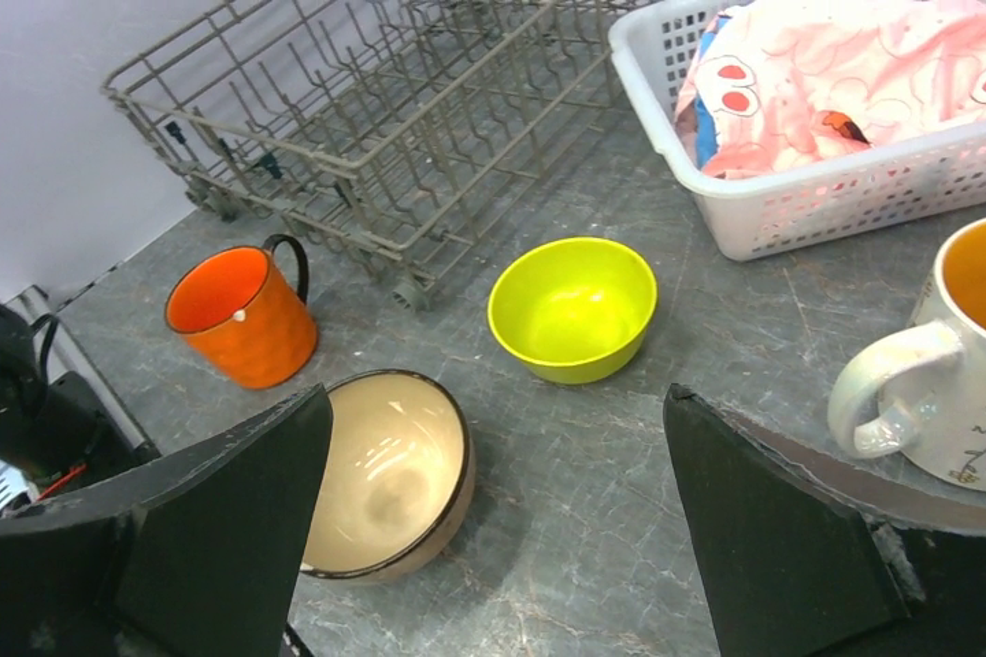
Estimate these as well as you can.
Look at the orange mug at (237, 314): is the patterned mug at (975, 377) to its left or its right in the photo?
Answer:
right
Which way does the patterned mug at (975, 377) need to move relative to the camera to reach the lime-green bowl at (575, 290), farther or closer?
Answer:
farther
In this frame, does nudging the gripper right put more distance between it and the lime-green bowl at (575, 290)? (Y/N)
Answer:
N
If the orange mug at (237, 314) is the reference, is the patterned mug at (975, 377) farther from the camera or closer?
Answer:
closer
